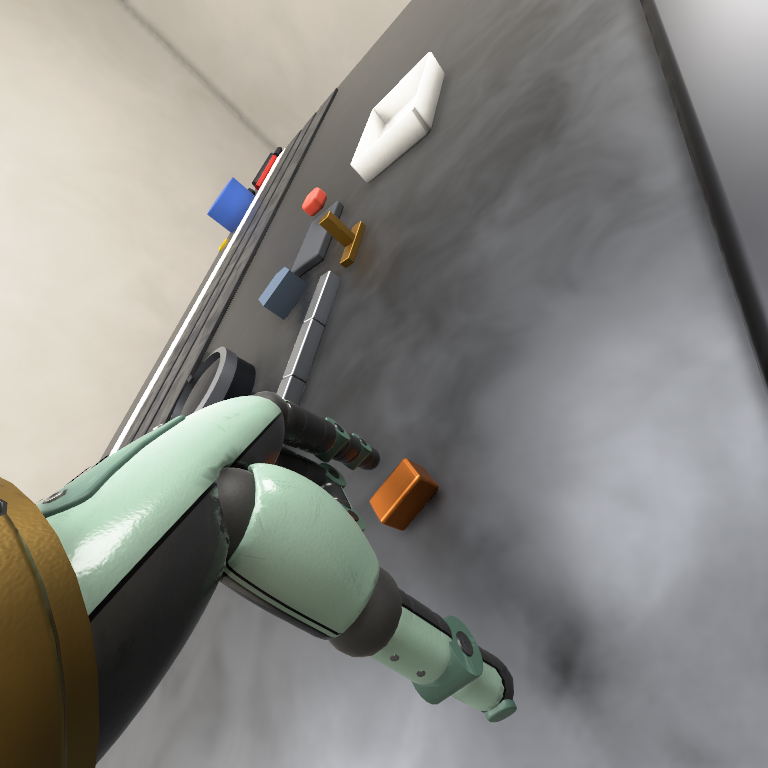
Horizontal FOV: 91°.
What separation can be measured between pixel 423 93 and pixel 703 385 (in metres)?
0.420

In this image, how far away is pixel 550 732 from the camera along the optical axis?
10.5 centimetres

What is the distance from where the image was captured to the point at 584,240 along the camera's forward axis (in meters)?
0.181

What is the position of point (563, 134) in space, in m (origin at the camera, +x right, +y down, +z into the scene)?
(0.111, -0.155, 0.233)

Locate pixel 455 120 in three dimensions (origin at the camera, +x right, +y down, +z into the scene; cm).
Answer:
(6.9, -25.6, 36.4)

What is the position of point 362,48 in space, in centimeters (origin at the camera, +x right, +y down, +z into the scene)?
(-10.4, -162.1, 181.5)

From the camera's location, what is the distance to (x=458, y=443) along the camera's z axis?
0.576 feet

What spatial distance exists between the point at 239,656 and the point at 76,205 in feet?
6.448

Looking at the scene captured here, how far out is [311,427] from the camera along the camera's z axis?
13.3 centimetres

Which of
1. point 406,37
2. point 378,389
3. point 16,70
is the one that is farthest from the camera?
point 16,70

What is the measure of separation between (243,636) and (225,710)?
0.033 m

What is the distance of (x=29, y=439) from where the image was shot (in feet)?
4.216

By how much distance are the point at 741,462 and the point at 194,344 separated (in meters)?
0.767

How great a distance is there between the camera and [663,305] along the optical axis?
0.140 m

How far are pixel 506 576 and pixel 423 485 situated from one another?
1.86 inches

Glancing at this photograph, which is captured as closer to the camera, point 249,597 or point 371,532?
point 249,597

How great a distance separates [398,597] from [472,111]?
1.328 ft

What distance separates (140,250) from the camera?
5.460 feet

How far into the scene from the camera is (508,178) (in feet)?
0.827

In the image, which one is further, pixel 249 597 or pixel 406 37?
pixel 406 37

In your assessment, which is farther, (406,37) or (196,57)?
(196,57)

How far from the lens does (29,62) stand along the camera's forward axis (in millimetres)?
1512

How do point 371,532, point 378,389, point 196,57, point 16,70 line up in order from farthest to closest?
point 196,57, point 16,70, point 378,389, point 371,532
